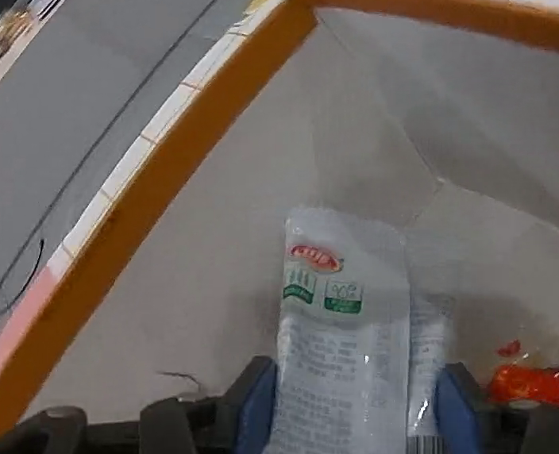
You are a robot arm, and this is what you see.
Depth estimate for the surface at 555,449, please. ~7cm
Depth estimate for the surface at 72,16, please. ~119cm
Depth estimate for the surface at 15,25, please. ~126cm
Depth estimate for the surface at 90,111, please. ~130cm
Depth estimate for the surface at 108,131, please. ~134cm
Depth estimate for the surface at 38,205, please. ~130cm
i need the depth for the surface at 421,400 ~13cm
